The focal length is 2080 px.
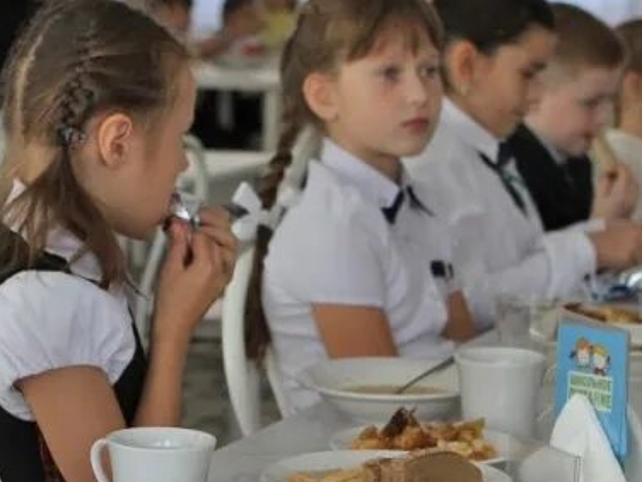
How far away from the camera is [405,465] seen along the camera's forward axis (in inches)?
68.1

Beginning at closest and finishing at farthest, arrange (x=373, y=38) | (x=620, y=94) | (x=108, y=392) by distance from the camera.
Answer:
(x=108, y=392) < (x=373, y=38) < (x=620, y=94)

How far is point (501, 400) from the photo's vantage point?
2110 millimetres

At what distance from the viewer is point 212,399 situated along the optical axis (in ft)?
17.8

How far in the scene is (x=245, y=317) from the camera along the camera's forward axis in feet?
9.24

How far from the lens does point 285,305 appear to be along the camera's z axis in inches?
113

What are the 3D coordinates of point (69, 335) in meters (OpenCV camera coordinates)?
(-0.27, 0.10, 2.19)

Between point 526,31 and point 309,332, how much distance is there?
3.01 feet

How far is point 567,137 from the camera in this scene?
3.95 m

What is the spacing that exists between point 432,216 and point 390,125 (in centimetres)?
27

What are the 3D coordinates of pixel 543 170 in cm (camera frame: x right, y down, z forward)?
(42, -13, 396)

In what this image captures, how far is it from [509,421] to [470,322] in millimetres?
1109

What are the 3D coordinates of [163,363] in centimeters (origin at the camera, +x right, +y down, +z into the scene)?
(-17, 13, 229)

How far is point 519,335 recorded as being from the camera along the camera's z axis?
8.36 ft

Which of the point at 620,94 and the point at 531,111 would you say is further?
the point at 620,94

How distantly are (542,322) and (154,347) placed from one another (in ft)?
1.81

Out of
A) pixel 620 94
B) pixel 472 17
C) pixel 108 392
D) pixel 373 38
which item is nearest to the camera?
pixel 108 392

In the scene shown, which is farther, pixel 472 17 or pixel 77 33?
pixel 472 17

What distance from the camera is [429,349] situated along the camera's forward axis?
9.84ft

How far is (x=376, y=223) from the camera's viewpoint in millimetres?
2917

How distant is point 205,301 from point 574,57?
1.71 metres

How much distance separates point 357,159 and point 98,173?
0.78 meters

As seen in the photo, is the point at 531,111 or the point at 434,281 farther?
the point at 531,111
